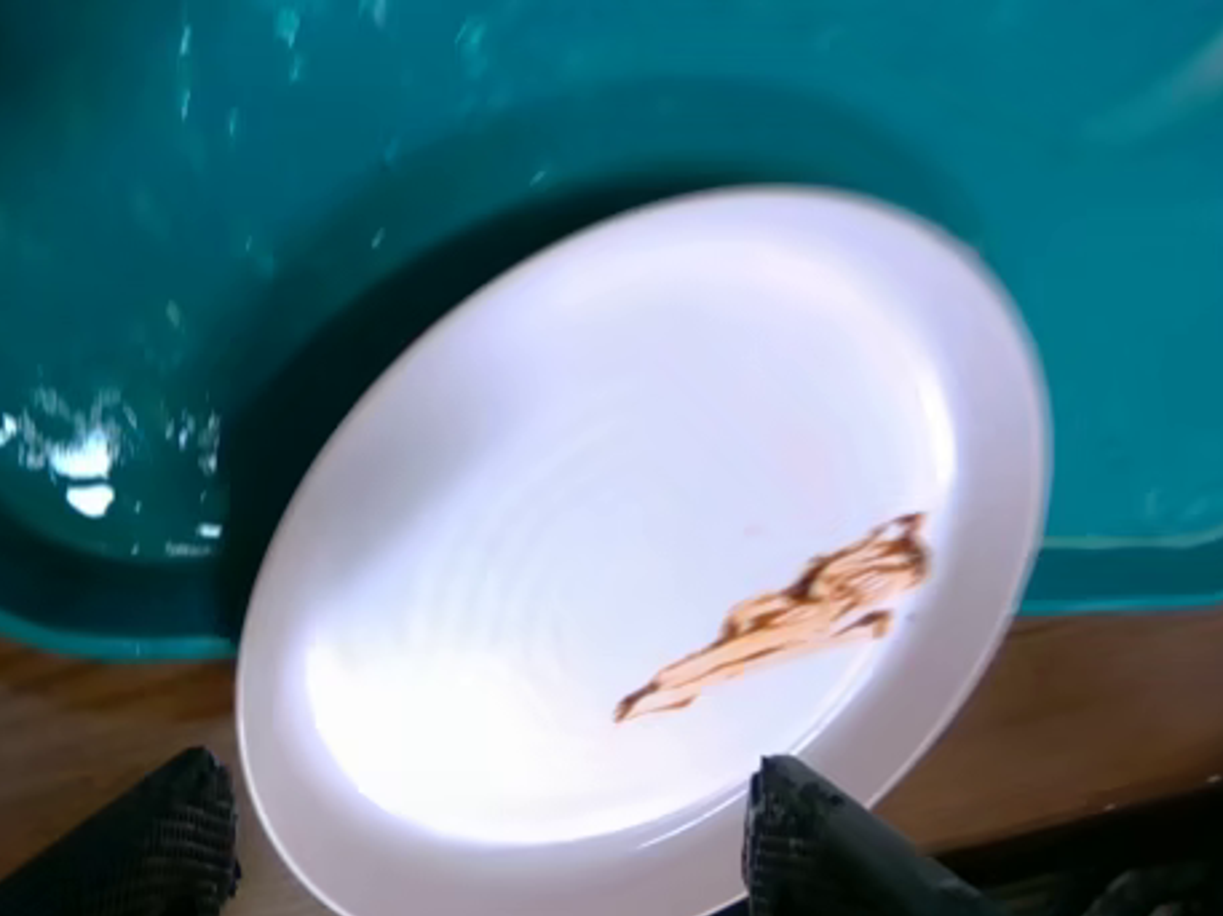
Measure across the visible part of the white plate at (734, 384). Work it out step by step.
True span ≈ 20.1 cm
Edge pixels: (270, 838), (1009, 307)
Apparent span = √((1009 - 270)² + (838 - 307)²) = 910 px
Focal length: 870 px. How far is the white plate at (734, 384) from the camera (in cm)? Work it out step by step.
Distance = focal length · true span / apparent span = 870 · 20.1 / 910 = 19.2 cm
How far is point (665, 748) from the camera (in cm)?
25.7
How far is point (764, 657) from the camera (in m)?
0.247
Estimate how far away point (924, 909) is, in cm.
6.1
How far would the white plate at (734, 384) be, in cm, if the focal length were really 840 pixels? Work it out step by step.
Distance = focal length · true span / apparent span = 840 · 20.1 / 910 = 18.6 cm
